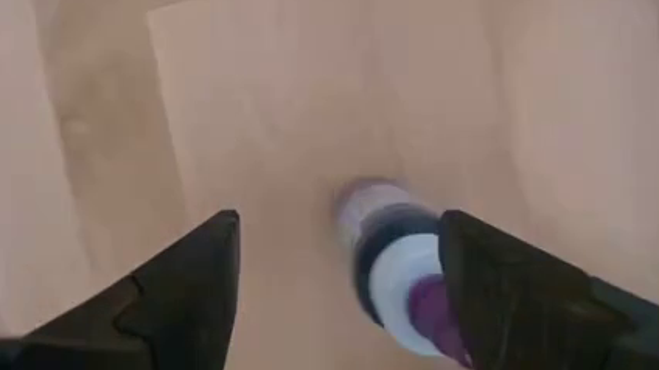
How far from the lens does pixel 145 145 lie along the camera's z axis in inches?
8.22

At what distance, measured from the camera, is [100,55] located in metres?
0.205

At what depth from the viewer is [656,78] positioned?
221 mm

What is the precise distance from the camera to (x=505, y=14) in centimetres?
21.5

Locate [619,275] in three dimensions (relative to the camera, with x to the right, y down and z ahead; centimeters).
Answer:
(12.1, 3.8, 22.6)

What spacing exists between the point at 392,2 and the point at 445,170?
0.243 ft

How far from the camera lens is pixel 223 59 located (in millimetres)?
208

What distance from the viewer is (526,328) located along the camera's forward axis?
0.254 ft

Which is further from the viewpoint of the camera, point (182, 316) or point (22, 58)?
point (22, 58)

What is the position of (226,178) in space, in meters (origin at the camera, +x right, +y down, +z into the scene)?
(-0.044, -0.003, 0.212)

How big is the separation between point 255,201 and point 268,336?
0.058 meters

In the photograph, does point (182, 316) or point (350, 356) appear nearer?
point (182, 316)

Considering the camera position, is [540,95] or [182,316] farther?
[540,95]

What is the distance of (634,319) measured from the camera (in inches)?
2.63

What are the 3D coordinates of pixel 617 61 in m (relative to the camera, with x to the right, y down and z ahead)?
(0.120, -0.052, 0.219)

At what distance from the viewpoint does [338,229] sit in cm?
21.7

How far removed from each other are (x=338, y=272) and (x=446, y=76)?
9.4 cm

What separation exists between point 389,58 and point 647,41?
0.108 m

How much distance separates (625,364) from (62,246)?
8.28 inches

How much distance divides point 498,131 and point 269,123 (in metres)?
0.096

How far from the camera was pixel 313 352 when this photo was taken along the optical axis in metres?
0.220
